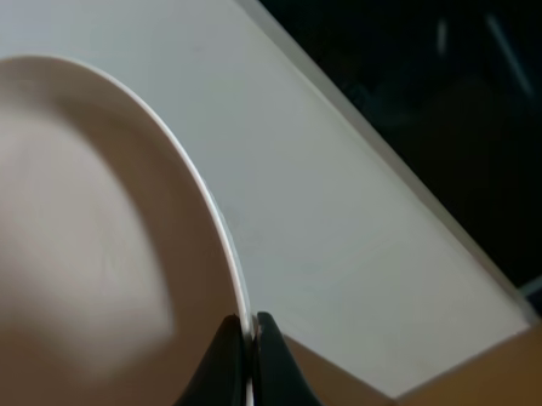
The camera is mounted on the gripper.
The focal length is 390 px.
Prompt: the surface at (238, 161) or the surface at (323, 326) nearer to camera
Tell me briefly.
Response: The surface at (238, 161), by the look of it.

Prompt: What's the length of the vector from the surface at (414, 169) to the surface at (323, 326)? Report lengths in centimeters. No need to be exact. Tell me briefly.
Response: It's about 36 cm.

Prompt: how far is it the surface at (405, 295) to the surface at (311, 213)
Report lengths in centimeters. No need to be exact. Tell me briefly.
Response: That's roughly 30 cm.

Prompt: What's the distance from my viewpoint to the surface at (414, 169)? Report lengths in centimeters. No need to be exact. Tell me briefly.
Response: Depth: 69 cm.

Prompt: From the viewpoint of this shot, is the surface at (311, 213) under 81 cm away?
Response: yep

